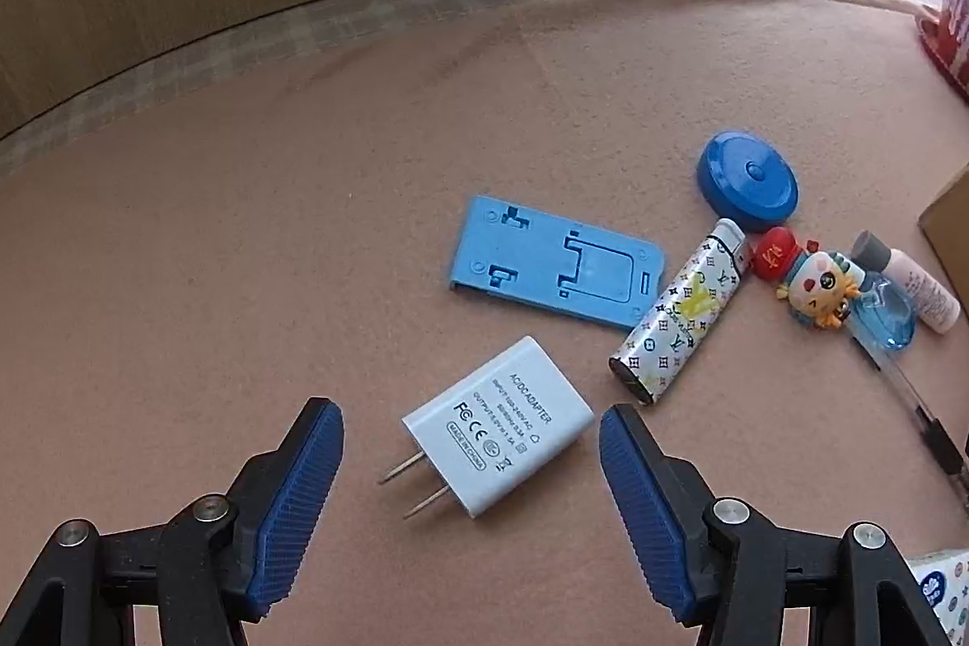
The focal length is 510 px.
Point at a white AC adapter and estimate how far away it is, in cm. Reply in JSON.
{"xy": [498, 437], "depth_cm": 13.6}
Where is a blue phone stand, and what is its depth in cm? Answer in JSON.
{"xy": [555, 264], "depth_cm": 18.0}
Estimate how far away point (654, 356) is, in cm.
15.8
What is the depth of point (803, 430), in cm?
16.0
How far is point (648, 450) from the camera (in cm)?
9.4
